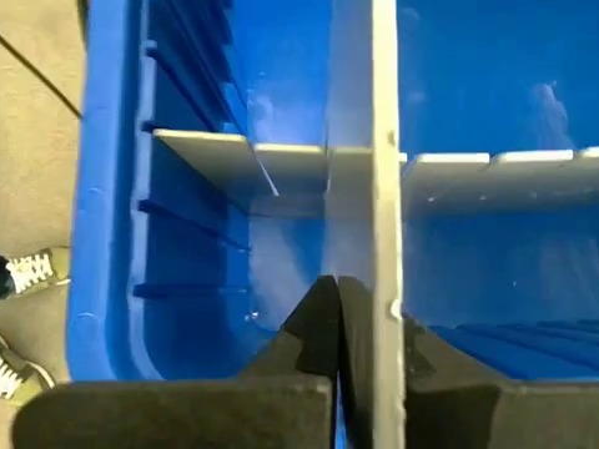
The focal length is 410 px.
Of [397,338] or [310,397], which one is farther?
[397,338]

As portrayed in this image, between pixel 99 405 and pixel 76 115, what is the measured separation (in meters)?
1.296

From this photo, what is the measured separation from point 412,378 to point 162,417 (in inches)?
1.43

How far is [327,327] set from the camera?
0.075m

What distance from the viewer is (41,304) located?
3.780 feet

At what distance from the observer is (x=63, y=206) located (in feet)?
3.628

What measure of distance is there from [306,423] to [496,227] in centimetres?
24.4

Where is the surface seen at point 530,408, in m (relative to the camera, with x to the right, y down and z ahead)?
(0.020, 0.016, 0.034)

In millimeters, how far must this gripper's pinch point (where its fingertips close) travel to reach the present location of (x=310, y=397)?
76

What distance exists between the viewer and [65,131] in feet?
3.699

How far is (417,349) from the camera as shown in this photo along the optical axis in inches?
2.59

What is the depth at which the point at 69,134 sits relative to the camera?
3.695 ft

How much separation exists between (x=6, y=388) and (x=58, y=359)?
13.8cm

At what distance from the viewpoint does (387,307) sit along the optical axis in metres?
0.059

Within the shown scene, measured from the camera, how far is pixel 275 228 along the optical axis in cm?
25.3

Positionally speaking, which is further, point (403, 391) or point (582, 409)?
point (403, 391)

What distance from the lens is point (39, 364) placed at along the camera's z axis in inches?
45.13

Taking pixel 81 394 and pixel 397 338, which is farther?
pixel 397 338

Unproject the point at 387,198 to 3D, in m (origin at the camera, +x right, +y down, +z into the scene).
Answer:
(0.014, -0.004, 0.062)

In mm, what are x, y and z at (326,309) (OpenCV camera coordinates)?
(6, 18, 83)

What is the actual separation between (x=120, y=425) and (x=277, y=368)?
1.11 inches

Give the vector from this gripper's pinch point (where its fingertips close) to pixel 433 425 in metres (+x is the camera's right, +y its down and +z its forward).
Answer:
(0.005, 0.006, -0.061)

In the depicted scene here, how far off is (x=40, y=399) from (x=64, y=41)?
1.413 meters
